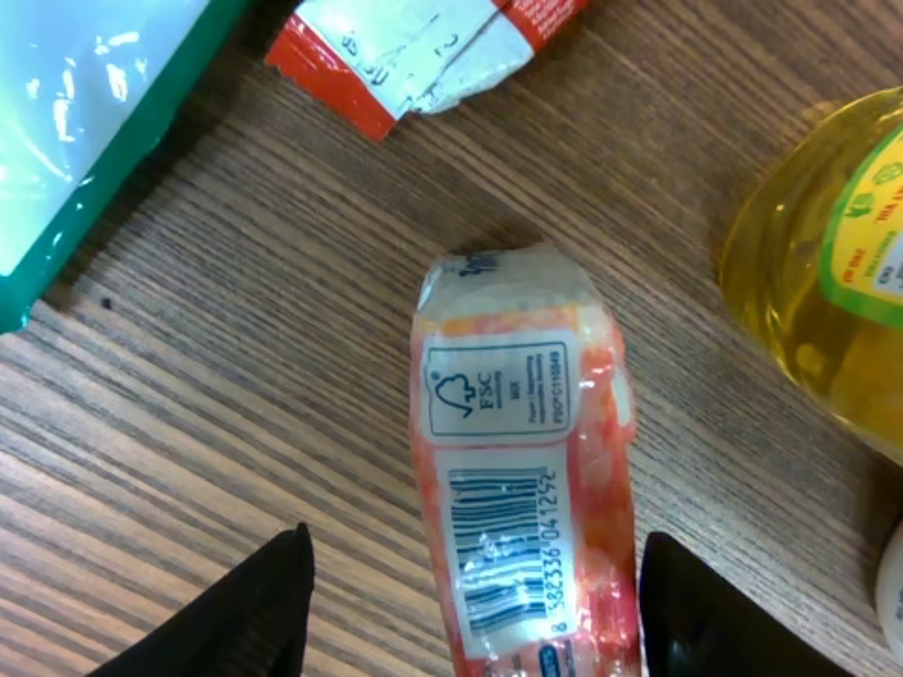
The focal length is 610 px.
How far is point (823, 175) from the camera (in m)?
0.10
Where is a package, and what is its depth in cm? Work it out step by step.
Location: (522, 397)
Opposite edges: (417, 465), (626, 460)
Size in the image = √((626 − 417)² + (465 − 460)²) = 209 px
Real size ≈ 2.7 cm
Depth = focal length × real size ÷ size in the image = 610 × 2.7 ÷ 209 = 7.9 cm
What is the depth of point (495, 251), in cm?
11.8
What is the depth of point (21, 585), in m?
0.14
